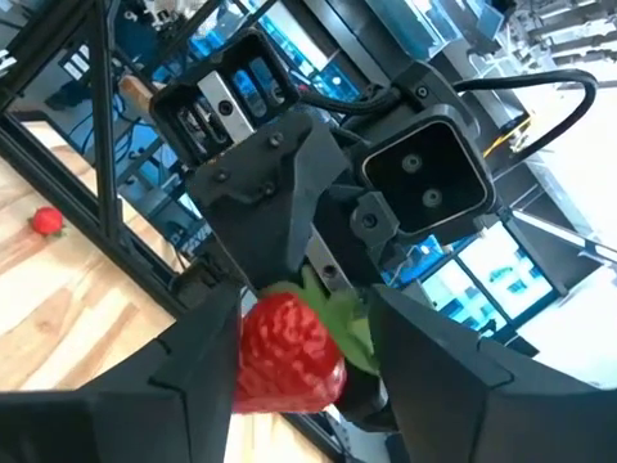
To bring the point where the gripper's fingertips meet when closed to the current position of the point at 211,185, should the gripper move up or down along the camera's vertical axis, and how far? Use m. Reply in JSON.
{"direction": "up", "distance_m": 0.035}

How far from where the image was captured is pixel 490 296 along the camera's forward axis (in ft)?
14.343

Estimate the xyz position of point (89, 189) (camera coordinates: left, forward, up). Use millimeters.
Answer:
(323, 589, 62)

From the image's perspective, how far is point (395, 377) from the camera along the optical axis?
0.092 meters

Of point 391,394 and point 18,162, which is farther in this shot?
point 18,162

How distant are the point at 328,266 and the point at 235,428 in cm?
42.5

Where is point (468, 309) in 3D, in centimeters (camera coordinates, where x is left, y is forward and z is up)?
(-162.0, 440.0, -79.1)

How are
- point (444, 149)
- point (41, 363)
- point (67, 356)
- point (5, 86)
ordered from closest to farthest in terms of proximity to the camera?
point (444, 149) < point (41, 363) < point (67, 356) < point (5, 86)

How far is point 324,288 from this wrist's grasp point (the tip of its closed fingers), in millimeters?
62

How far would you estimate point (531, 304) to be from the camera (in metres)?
4.377

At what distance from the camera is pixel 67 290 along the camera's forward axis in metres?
0.440

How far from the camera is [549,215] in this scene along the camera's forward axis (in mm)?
4290

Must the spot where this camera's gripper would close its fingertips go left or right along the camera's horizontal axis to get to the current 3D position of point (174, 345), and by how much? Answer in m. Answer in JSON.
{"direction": "left", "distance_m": 0.025}

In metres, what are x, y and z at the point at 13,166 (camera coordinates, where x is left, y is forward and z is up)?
(0.382, 0.508, 0.084)

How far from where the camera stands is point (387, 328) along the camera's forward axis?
0.095 meters

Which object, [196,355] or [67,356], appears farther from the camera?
[67,356]

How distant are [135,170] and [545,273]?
3950mm

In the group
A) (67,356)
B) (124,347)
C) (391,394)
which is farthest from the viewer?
(124,347)

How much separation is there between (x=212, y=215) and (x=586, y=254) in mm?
4810

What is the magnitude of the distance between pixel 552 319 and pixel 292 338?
493.7 centimetres

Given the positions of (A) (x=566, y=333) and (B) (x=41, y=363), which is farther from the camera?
(A) (x=566, y=333)

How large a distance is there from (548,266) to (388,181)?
15.628ft

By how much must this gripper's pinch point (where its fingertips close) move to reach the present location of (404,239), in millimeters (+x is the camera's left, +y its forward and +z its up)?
(-42, 89, 14)

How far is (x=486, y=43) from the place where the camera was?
356.2cm

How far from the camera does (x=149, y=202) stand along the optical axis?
2704mm

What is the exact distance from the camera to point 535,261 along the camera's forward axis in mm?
4320

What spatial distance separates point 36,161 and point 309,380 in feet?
1.973
